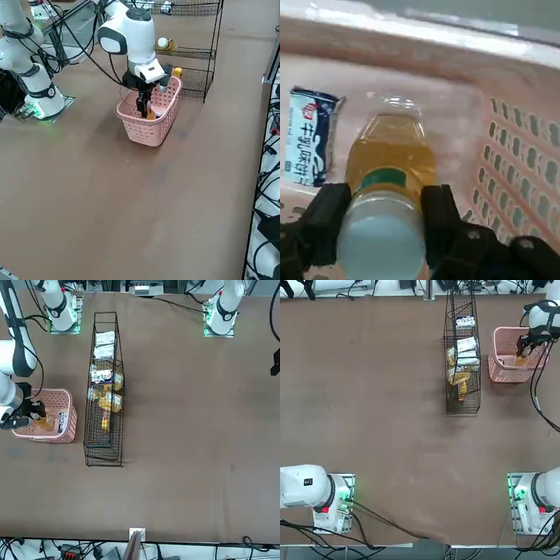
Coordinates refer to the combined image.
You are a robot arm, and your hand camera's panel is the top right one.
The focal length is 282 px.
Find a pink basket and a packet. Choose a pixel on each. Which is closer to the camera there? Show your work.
Pink basket: at (549, 171), depth ≈ 16.5 cm
Packet: at (308, 139), depth ≈ 25.8 cm
Compare the depths: 16.5 < 25.8
Answer: pink basket
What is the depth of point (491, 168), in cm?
24.3
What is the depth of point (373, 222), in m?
0.109
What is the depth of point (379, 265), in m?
0.114
